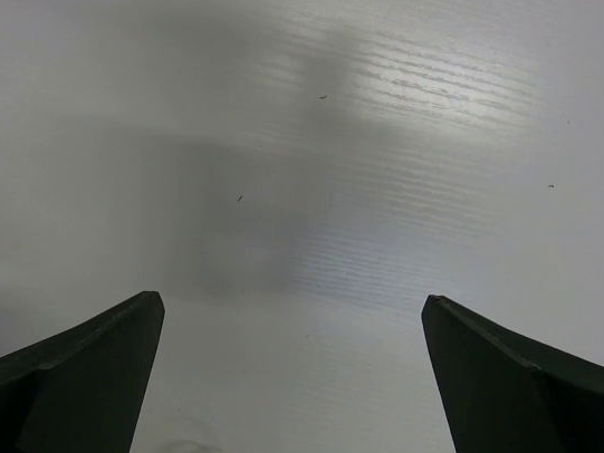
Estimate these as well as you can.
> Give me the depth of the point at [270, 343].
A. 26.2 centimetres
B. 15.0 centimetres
A.
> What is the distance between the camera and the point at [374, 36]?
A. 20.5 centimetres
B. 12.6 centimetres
A.
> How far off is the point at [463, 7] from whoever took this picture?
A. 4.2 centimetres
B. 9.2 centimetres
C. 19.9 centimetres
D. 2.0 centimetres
C.
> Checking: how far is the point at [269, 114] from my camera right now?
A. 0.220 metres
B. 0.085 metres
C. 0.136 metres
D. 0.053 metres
A.
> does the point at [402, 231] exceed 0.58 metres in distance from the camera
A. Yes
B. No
B.
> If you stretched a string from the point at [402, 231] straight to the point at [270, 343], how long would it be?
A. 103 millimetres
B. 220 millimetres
A.
